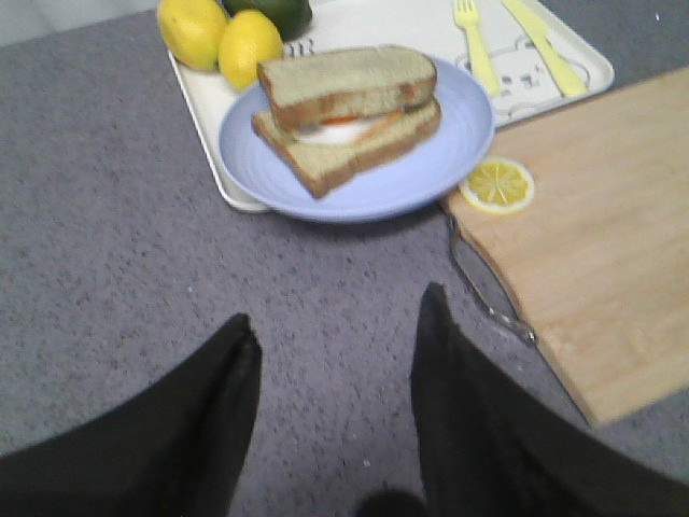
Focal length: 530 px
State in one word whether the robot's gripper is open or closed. Open
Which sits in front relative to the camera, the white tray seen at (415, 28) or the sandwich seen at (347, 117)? The sandwich is nearer the lens.
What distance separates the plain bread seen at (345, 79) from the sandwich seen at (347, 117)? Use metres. 0.029 metres or so.
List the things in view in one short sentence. There is a sandwich on a blue plate, a white tray, two lemons, a dark green fruit, a lemon slice, yellow cutlery, a wooden board and a curved metal piece.
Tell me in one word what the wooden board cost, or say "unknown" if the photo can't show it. Unknown
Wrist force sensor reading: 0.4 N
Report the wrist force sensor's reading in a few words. It reads 0.4 N.
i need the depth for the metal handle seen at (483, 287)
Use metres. Roughly 0.374 metres from the viewpoint.
